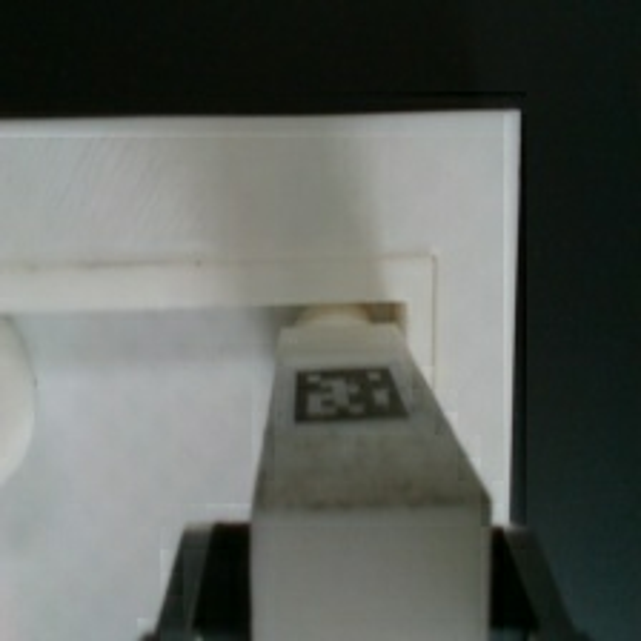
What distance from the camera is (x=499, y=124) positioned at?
0.114m

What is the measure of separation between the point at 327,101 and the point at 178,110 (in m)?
0.046

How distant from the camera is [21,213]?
11.7 cm

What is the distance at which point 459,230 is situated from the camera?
117 millimetres

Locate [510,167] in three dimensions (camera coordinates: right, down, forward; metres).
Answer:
(0.047, -0.021, 0.115)

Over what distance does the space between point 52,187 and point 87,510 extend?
0.069 m

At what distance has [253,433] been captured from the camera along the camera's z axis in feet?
0.497

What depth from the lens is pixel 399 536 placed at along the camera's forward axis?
61mm

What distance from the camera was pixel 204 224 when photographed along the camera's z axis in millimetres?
117

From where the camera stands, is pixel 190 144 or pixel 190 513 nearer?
pixel 190 144

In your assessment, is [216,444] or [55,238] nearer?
[55,238]

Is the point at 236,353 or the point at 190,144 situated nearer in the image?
the point at 190,144

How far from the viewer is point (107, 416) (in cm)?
15.1

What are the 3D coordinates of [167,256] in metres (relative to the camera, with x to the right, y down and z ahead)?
(-0.041, -0.009, 0.118)

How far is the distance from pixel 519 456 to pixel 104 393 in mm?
139

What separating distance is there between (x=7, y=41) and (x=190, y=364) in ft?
0.258

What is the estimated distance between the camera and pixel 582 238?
14.4 cm

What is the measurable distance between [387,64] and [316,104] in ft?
0.075

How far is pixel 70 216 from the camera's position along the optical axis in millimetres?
117

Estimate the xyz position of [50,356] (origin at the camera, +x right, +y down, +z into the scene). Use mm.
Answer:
(-90, 7, 148)

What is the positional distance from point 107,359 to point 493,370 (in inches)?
4.70
